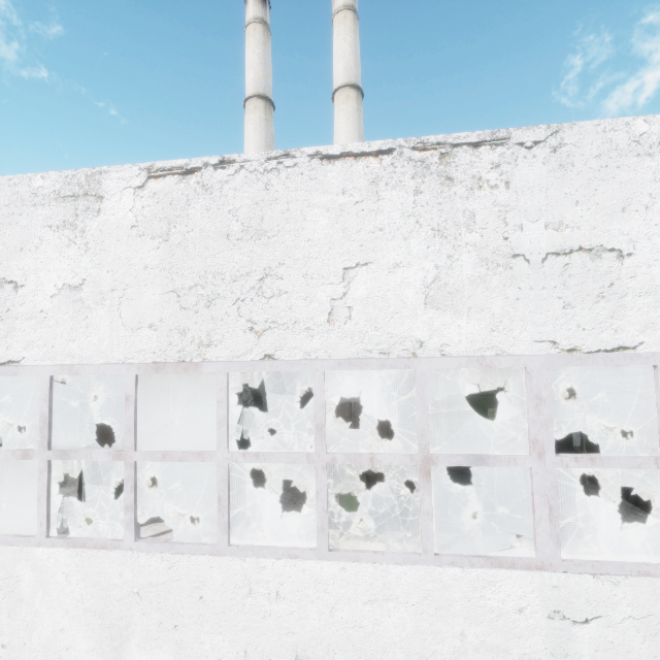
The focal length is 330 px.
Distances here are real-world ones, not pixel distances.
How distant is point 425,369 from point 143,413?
425 inches

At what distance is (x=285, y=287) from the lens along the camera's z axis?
14.2ft

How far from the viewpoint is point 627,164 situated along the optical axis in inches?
154

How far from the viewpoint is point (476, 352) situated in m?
4.00

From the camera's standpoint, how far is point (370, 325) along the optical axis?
4164 mm

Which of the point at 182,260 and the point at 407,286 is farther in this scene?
the point at 182,260

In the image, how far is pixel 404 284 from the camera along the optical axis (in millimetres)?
4141

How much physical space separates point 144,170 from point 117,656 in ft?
21.4

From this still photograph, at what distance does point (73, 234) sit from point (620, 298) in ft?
23.5

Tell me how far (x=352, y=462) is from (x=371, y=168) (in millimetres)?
3760

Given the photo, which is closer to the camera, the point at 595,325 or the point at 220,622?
the point at 595,325

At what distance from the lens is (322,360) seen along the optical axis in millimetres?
4250

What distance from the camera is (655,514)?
980 cm

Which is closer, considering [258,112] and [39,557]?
[39,557]

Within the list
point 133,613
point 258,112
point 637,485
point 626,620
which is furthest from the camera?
point 258,112

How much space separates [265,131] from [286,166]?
81.1 ft

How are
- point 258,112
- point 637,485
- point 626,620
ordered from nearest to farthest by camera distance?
point 626,620 < point 637,485 < point 258,112

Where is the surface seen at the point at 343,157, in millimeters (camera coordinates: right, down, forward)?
(182, -2259, 4316)

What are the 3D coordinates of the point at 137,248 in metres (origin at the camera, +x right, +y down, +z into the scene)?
(-2.67, -1.14, 4.59)

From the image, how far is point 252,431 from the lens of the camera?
19.2 m

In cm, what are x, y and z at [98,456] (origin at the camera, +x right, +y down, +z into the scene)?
(-318, 174, 454)

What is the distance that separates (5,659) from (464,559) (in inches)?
248

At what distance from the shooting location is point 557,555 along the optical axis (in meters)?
3.82
